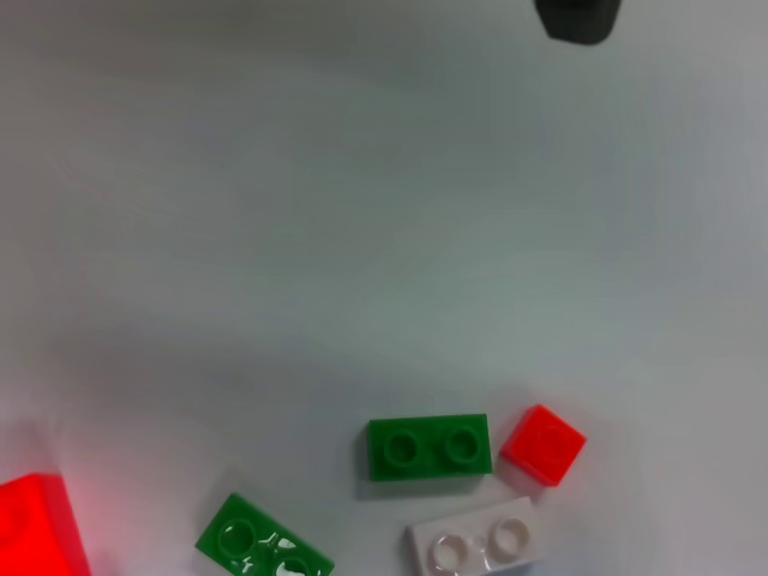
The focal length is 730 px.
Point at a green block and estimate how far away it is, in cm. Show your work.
Location: (429, 448)
Edges: (368, 452), (489, 444)
Apparent size = sqrt((489 - 368)**2 + (452 - 444)**2) = 121 px
Real size ~ 3.1 cm
Depth = focal length * real size / apparent size = 730 * 3.1 / 121 = 18.7 cm
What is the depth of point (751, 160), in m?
0.22
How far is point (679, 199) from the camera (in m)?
0.22
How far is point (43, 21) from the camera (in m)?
0.22
